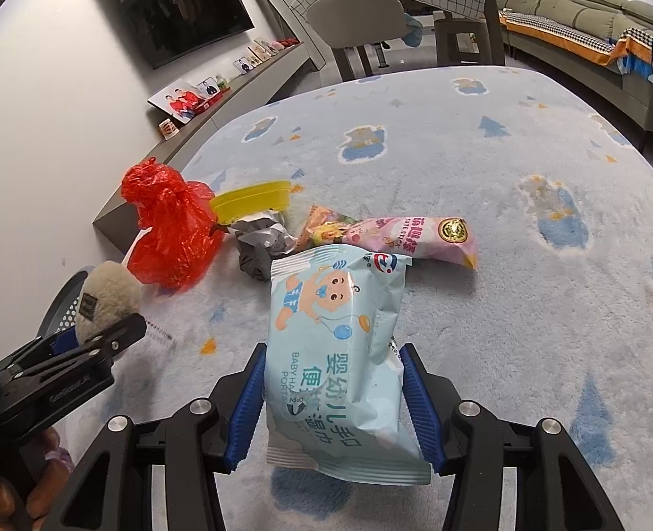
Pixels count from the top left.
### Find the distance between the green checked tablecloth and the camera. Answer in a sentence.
I can't tell, because I don't see any green checked tablecloth.

### Give a pixel on a pale blue baby wipes packet, and its distance along the optical axis in centimeters.
333,303, 10.7 centimetres

### Estimate how far the point at 309,320 lies from the point at 301,201 in the physical scene. Tell me briefly.
Roughly 18.3 centimetres.

### How far does the camera sit from the point at 312,237? Tell me briefly.
Around 20.2 centimetres.

